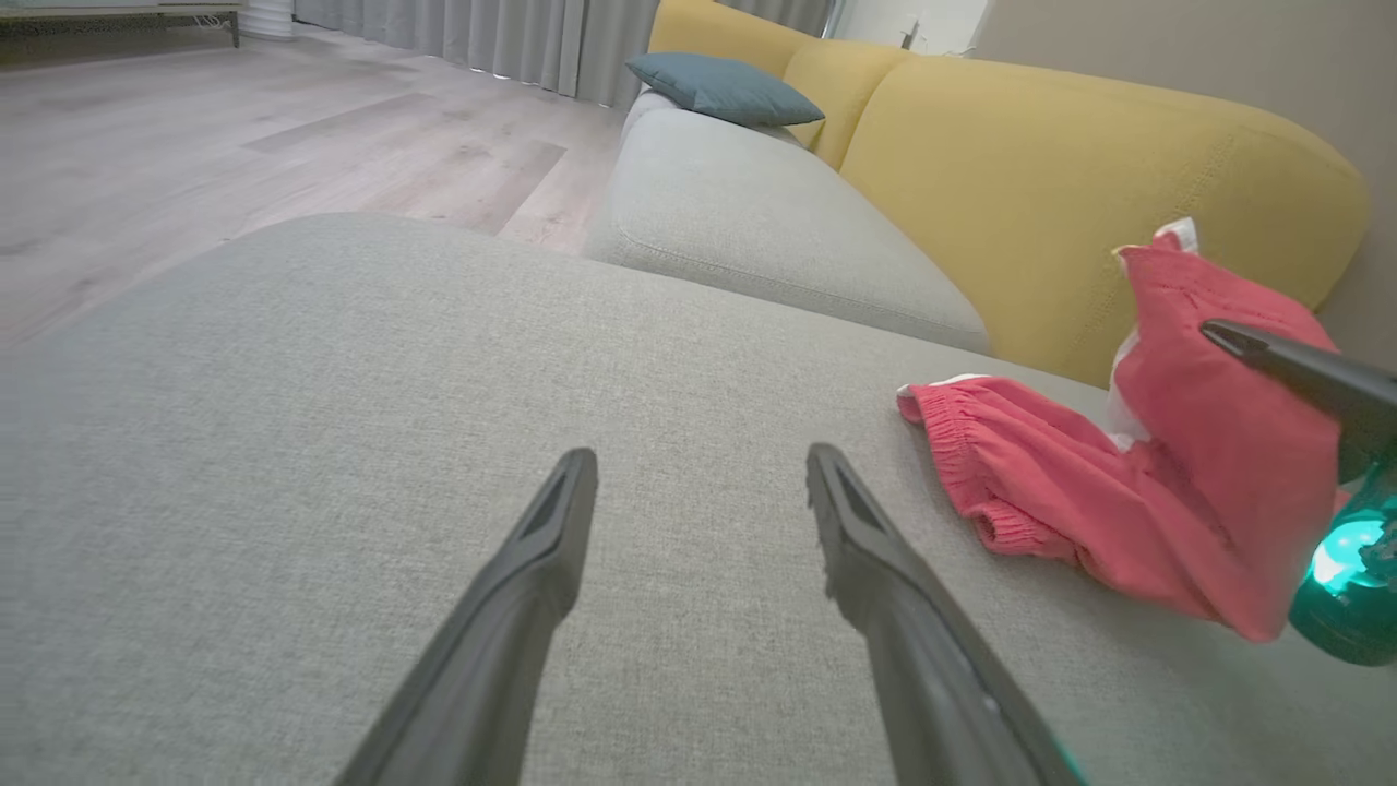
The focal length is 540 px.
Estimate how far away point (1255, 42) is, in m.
0.78
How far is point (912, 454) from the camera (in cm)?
31.3
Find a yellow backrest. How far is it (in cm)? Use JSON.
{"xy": [1037, 163], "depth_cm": 77.1}
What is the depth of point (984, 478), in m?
0.27
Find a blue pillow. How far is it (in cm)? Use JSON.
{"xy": [720, 86], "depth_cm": 152.7}
